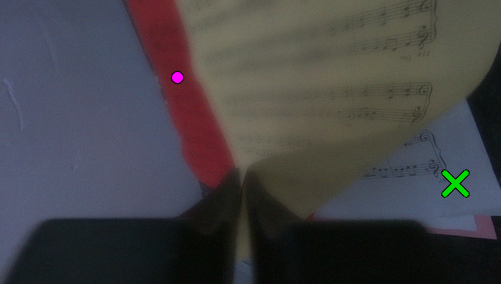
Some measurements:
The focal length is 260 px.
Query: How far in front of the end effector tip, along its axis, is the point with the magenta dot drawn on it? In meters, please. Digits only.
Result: 0.153
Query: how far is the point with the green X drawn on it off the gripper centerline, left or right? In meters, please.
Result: 0.124 to the right
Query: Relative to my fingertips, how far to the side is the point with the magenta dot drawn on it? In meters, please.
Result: 0.073 to the left
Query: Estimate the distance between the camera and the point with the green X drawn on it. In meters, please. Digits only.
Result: 0.147
